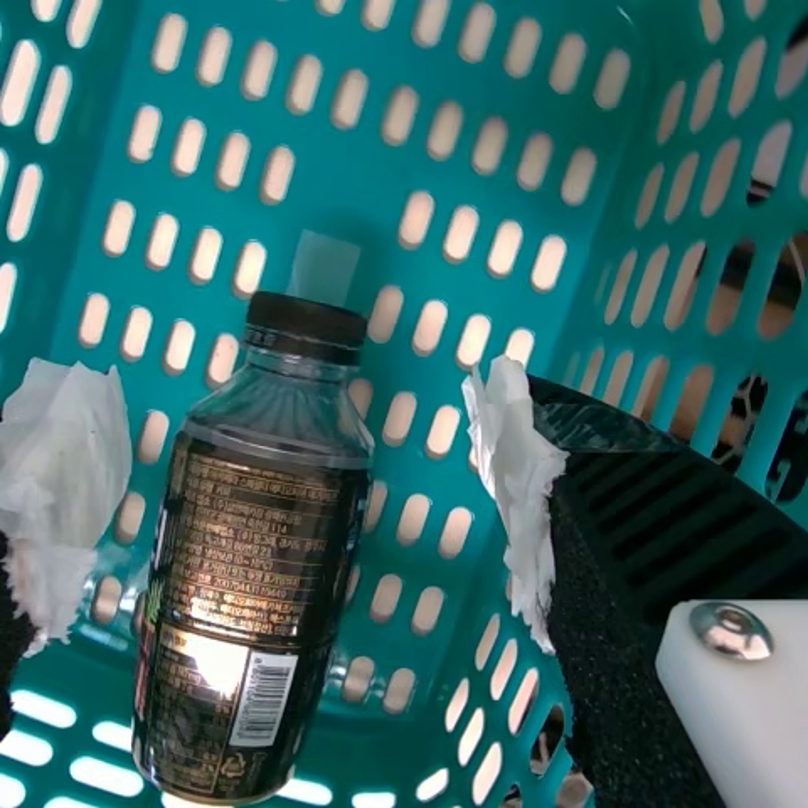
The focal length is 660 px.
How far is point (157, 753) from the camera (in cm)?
21.3
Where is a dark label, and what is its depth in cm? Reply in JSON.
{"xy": [255, 534], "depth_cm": 19.7}
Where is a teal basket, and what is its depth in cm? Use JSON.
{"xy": [64, 180], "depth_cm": 23.4}
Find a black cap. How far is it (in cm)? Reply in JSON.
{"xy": [285, 324], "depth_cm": 20.5}
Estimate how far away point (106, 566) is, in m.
0.273
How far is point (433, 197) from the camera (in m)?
0.250
